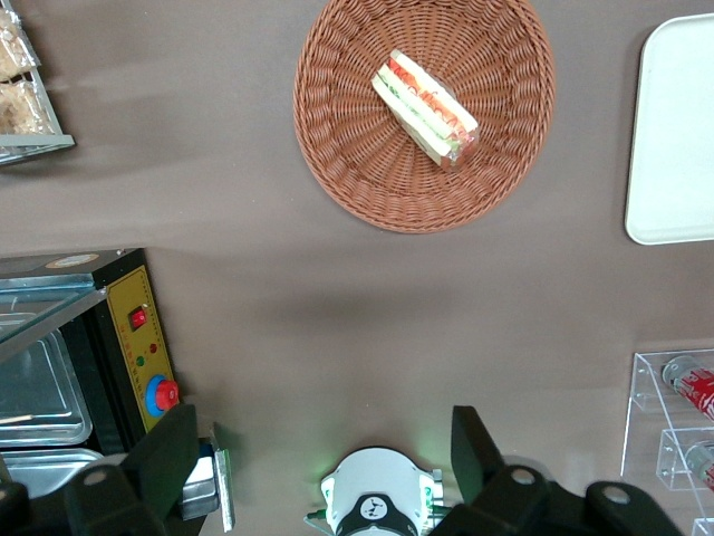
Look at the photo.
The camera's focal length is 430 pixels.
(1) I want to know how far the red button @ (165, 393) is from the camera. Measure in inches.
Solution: Close to 24.1 inches.
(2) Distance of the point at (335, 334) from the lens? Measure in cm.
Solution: I'd say 64.6 centimeters.
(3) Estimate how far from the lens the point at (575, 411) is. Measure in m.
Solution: Somewhere near 0.668 meters.
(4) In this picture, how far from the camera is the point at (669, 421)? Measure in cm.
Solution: 66.0 centimeters or so.
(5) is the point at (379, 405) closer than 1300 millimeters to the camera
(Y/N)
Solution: Y.
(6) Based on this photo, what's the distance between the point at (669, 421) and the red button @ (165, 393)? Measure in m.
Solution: About 0.755 meters apart.
